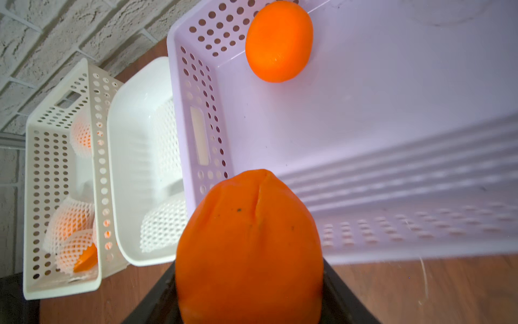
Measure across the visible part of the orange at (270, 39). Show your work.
True size ≈ 7.1 cm
Edge pixels: (247, 36), (311, 47)
Size in the image = √((311 − 247)² + (47 − 36)²) = 65 px
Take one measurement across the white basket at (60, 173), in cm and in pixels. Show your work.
True size ≈ 33.4 cm
Edge pixels: (69, 72), (75, 293)
Size in the image = √((75 − 69)² + (293 − 72)²) = 221 px
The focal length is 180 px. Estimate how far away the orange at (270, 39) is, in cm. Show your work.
Distance from the camera = focal length × true size / size in the image = 180 × 7.1 / 65 = 19.7 cm
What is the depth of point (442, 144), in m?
0.164
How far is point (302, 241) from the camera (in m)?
0.069
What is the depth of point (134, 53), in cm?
39.0
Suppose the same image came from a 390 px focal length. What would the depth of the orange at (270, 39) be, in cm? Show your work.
Distance from the camera = focal length × true size / size in the image = 390 × 7.1 / 65 = 42.6 cm
